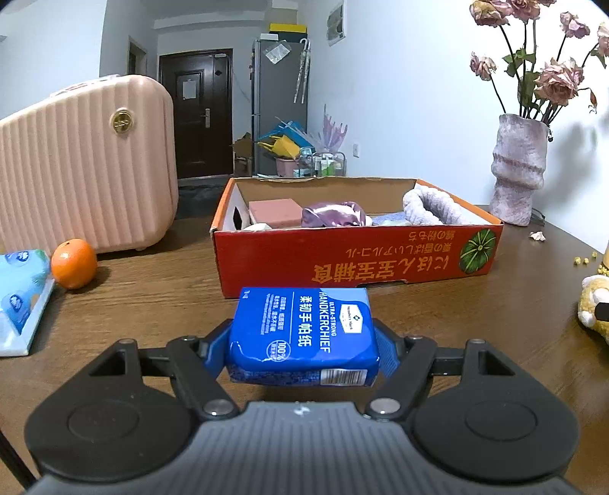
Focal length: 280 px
The red cardboard box seen at [358, 259] is at a depth of 26.6 centimeters.
The depth of the pink suitcase seen at [84, 168] is 26.3 centimeters.
The camera sees the pink block seen at [276, 211] at a depth of 40.0 centimeters.
